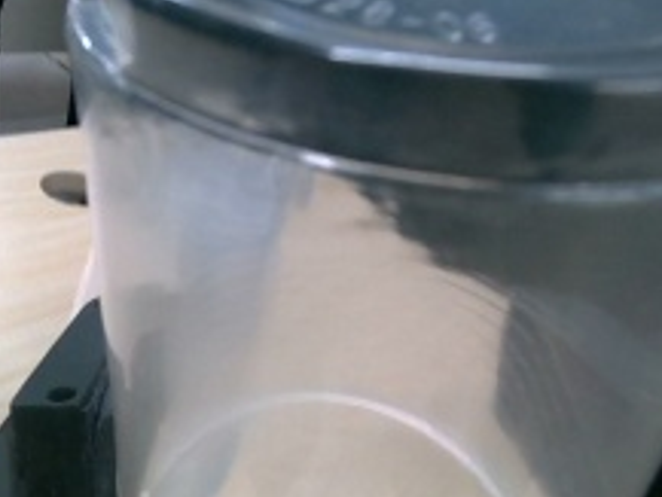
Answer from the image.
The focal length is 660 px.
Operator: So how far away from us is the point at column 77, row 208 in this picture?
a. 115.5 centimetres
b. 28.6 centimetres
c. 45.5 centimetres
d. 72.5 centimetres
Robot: c.
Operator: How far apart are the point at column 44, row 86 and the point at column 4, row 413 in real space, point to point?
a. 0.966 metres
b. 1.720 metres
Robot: b.
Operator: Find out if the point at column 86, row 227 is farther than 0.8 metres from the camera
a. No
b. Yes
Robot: a.
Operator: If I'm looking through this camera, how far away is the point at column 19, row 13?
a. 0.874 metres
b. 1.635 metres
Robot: b.
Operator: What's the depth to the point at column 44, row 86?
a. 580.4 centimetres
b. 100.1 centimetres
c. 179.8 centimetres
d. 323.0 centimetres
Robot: c.
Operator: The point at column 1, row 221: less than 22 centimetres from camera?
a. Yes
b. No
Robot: b.
